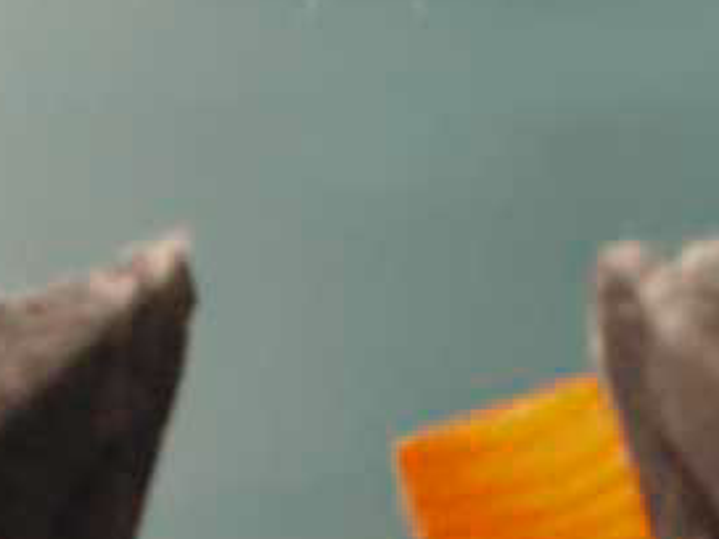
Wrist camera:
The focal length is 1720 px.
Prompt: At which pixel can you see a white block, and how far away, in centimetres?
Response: Not in view

Prompt: Please report the distance between the lens and the spot at pixel (x=622, y=220). (in centimetres) Digits only.
Response: 22.2

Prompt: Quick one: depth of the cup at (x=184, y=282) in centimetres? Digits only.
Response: Not in this picture

